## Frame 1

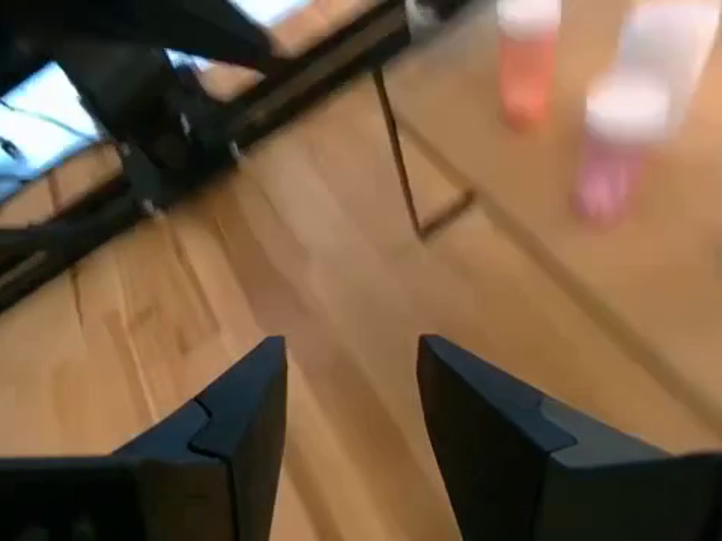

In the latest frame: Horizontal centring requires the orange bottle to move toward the left.
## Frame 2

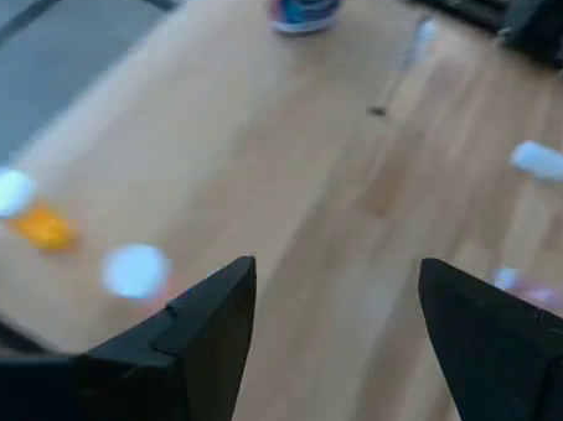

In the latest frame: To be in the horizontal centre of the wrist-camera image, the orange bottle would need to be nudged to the right.
